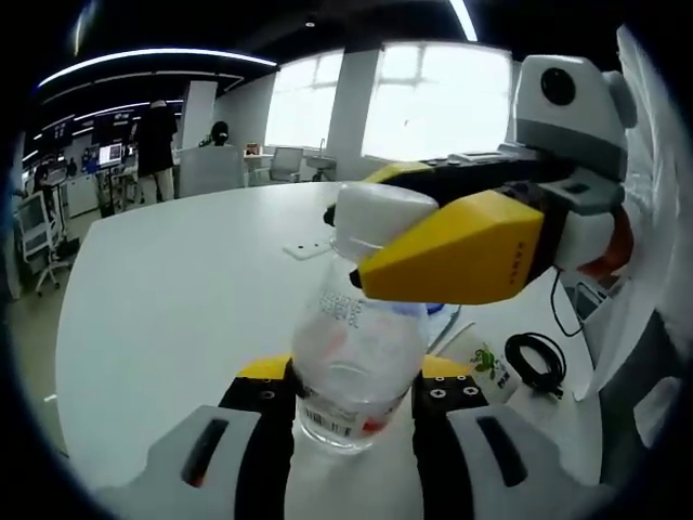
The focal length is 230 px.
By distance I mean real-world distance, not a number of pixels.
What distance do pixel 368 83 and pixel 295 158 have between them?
4.827 feet

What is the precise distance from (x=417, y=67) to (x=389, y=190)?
3.204 m

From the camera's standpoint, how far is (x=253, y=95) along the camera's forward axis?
12.151 ft

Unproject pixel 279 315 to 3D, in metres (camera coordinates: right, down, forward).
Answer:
(-0.088, 0.068, 0.256)

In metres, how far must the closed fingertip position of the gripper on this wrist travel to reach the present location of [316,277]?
0.226

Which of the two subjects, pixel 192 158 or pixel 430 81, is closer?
pixel 192 158

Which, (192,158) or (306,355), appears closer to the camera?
(306,355)

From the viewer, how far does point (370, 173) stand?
2817mm

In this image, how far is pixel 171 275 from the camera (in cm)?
26.7

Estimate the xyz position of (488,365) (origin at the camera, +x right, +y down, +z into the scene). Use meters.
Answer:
(0.115, 0.091, 0.154)

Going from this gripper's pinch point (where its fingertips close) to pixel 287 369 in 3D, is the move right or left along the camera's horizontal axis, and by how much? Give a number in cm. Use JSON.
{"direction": "left", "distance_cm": 2.8}

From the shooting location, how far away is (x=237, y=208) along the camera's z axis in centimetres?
58.9

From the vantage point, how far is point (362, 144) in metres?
2.760

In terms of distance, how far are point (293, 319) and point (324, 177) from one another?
10.064ft

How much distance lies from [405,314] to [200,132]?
19.511 ft

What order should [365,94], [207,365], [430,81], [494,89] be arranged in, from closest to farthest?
[207,365], [494,89], [430,81], [365,94]

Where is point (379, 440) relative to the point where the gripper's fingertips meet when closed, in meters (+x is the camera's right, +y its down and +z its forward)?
(0.023, 0.095, 0.015)

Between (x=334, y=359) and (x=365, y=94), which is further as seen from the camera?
(x=365, y=94)

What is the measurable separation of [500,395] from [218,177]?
161.5 centimetres

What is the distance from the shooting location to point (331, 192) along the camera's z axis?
3.184 feet

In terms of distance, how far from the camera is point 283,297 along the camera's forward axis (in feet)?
0.944

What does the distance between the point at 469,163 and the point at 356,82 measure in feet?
11.171

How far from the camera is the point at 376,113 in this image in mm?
2579

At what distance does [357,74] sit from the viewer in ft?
8.022

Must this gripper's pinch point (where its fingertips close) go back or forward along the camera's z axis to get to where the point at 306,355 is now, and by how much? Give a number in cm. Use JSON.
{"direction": "back", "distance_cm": 4.3}

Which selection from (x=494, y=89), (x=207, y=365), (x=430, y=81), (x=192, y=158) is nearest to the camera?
(x=207, y=365)

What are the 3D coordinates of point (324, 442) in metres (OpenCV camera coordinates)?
(-0.017, 0.104, 0.098)
